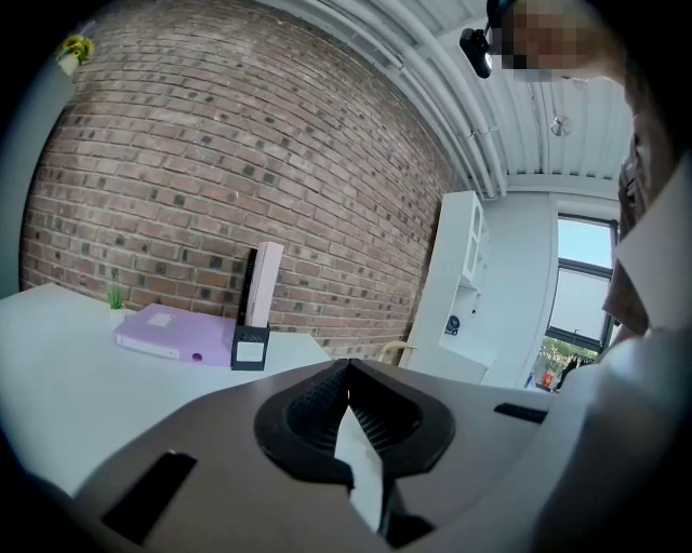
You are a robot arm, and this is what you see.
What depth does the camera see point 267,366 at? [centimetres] 39.8 cm
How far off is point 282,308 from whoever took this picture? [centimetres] 65.6 cm
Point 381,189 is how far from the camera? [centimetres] 85.6 cm
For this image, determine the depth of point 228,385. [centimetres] 27.8 cm
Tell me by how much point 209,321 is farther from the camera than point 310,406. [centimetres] 37.2 cm
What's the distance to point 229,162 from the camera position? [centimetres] 43.7 cm
